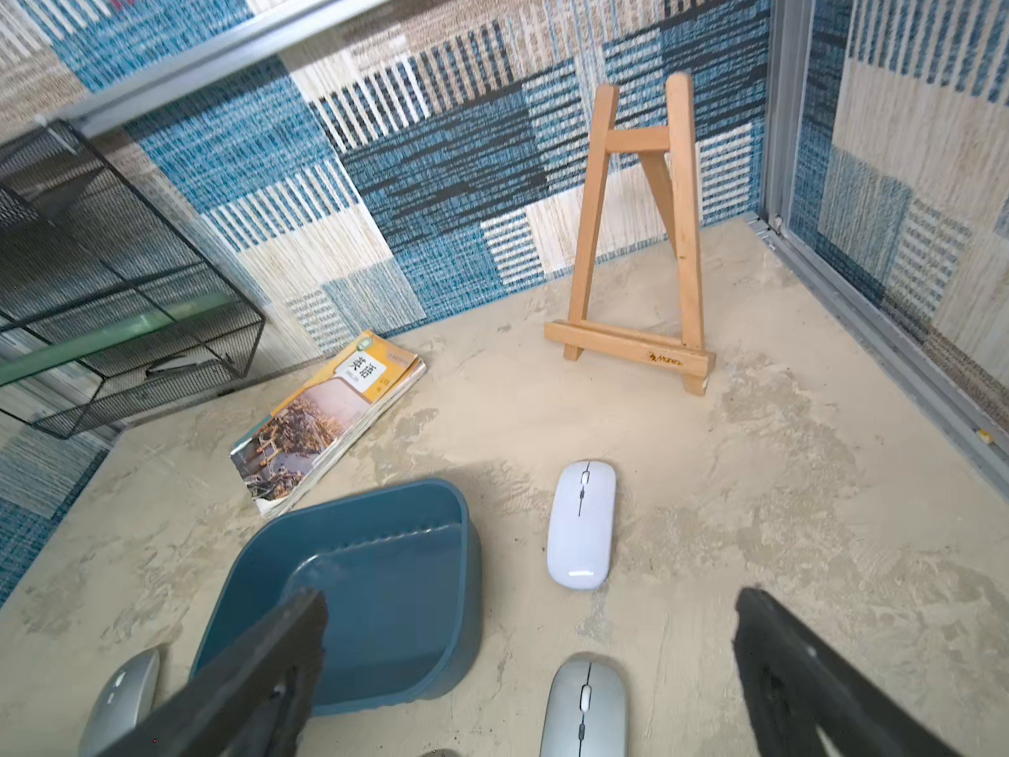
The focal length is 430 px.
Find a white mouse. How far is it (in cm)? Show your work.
Position in the image: (577, 547)
Endpoints: (550, 522), (612, 527)
Size in the image = sqrt((612 - 550)^2 + (527 - 522)^2) = 62 px
Physical size: about 5.6 cm
Distance from the camera = focal length * physical size / size in the image = 430 * 5.6 / 62 = 38.8 cm
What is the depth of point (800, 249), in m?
0.62
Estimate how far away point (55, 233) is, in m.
0.57
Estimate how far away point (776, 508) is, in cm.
36.0
